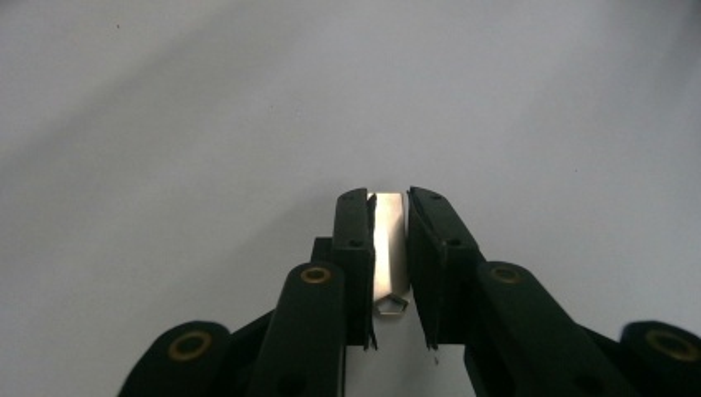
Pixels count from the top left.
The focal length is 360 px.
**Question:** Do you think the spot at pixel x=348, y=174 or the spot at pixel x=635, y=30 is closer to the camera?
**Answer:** spot at pixel x=348, y=174

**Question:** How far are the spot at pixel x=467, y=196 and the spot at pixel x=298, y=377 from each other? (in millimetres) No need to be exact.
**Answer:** 93

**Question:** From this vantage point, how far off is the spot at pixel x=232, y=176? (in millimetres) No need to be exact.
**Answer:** 116

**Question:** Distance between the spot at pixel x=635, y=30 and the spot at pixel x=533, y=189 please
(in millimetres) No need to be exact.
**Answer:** 106

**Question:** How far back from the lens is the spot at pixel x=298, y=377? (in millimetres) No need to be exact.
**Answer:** 46

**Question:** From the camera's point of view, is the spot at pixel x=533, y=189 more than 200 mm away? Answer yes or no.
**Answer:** no

